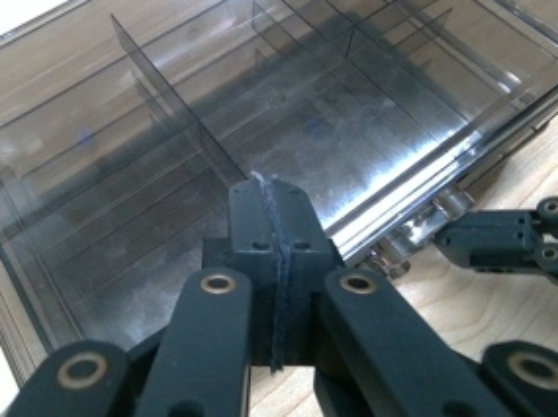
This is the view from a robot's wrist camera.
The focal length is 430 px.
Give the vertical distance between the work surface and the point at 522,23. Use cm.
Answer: 7.2
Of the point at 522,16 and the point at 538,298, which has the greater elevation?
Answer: point at 522,16
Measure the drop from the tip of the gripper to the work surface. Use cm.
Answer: 10.6
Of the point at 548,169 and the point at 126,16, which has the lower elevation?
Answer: point at 548,169
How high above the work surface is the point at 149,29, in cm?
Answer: 7.5
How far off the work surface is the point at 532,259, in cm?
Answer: 4.8
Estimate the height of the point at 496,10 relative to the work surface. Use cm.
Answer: 7.0
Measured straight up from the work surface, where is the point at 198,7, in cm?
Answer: 7.1
